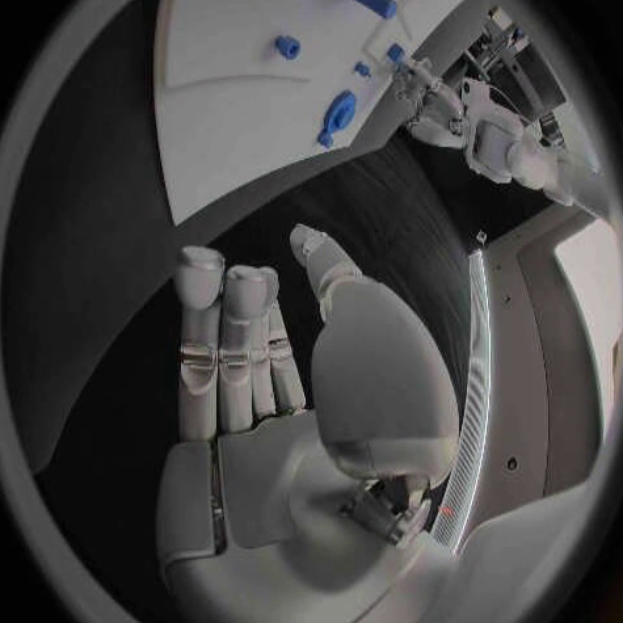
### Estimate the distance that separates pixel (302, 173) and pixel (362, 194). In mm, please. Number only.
949

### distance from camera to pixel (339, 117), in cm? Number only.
19.1

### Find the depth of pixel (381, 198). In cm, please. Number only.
118.0

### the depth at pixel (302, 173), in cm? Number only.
30.3

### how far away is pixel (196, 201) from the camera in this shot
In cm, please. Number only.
14.0

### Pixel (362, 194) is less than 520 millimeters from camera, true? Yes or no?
no

